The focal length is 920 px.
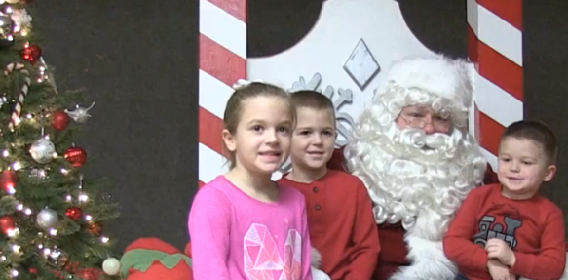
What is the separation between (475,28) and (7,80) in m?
2.18

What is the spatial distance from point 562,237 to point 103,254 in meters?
1.93

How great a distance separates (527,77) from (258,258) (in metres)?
4.34

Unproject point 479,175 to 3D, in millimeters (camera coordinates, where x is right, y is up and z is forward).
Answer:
(786, -140, 3660)

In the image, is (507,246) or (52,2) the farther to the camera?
(52,2)

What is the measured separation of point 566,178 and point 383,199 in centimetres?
343

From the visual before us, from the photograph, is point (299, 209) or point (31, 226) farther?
point (31, 226)

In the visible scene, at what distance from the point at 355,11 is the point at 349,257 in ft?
5.00

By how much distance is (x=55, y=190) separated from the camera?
395cm

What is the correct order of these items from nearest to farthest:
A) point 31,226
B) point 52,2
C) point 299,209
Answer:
1. point 299,209
2. point 31,226
3. point 52,2

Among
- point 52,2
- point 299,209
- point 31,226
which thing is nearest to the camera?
point 299,209

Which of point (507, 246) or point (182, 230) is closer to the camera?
point (507, 246)

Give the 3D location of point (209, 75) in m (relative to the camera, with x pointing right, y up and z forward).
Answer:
(-0.34, 0.29, 4.23)

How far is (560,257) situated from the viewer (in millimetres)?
3251

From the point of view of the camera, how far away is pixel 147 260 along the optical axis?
3.10 metres

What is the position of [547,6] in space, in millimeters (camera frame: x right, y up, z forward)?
(1906, 967, 6640)

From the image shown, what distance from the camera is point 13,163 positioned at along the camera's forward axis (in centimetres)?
395

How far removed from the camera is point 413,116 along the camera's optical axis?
3648mm

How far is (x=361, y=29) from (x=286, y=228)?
1.75 meters

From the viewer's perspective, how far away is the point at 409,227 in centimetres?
353

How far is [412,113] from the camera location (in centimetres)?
364

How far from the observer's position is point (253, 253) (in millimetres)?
2746

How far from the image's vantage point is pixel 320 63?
432 centimetres
